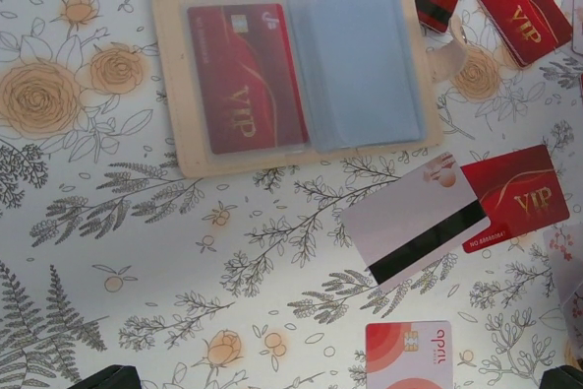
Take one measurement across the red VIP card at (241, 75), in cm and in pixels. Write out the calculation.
Physical span ≈ 5.3 cm
Edge pixels: (200, 83), (293, 67)
Span in the image = sqrt((293 - 200)^2 + (83 - 67)^2) = 94 px
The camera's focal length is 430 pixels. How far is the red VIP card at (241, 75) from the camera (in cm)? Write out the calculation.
Distance = focal length * physical span / span in the image = 430 * 5.3 / 94 = 24.2 cm
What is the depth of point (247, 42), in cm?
24.2
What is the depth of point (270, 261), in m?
0.237
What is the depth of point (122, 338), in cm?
21.5
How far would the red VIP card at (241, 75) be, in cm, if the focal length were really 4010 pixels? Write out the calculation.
Distance = focal length * physical span / span in the image = 4010 * 5.3 / 94 = 226.1 cm
